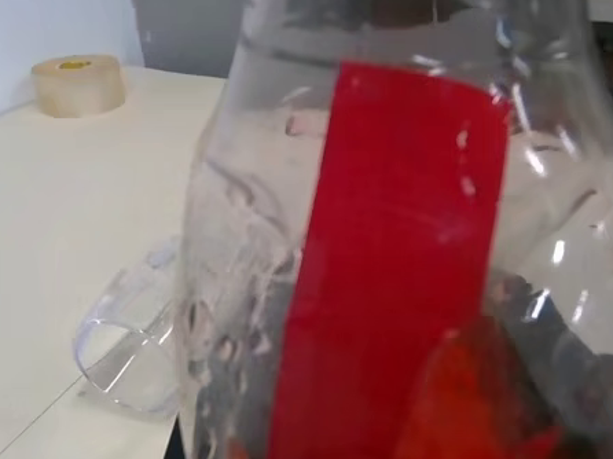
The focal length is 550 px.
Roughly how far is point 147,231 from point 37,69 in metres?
0.384

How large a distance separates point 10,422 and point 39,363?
4.1 cm

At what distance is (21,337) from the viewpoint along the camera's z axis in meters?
0.336

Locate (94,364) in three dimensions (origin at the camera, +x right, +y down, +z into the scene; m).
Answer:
(-0.118, 0.075, 0.307)

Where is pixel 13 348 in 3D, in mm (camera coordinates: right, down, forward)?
(-173, 70, 328)

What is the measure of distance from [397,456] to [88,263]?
39.6 centimetres

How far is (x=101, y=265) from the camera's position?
1.320 ft

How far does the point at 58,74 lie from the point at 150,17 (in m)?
0.272

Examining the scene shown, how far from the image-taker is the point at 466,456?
0.156ft

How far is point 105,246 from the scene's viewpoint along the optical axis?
16.74 inches

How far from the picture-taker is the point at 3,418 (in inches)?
11.21

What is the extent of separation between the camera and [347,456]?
0.048 metres

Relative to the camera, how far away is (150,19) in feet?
2.898

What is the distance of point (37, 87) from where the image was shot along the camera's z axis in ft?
2.231
